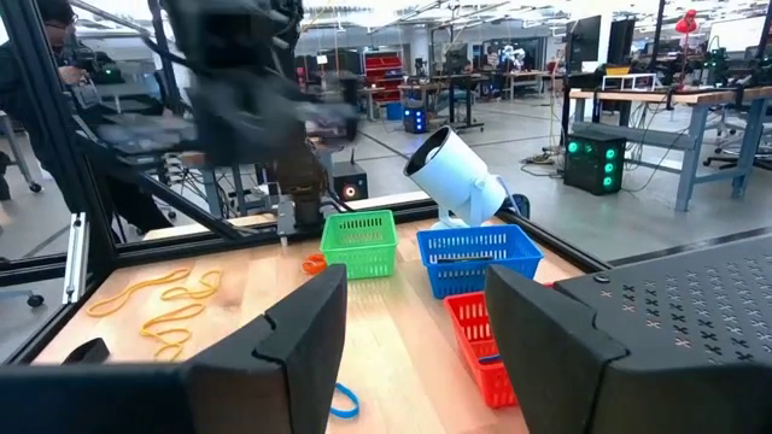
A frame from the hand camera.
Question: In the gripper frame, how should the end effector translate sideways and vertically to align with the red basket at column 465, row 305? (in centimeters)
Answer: 7.5 right, 18.2 down

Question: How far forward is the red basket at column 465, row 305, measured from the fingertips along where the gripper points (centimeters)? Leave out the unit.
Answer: 26.1

